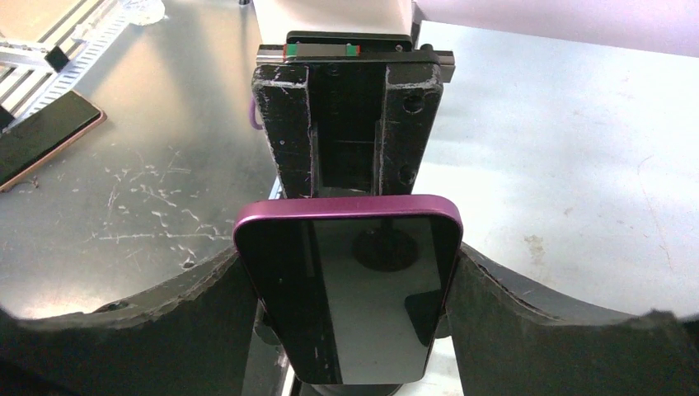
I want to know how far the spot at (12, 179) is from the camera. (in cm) Approx. 41.5 cm
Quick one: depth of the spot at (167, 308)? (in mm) Approx. 76 mm
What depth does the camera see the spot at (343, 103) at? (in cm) Approx. 14.5 cm
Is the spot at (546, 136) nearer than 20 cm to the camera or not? No
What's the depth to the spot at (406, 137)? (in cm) Approx. 14.3 cm
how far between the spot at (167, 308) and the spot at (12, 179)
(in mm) Approx. 498 mm
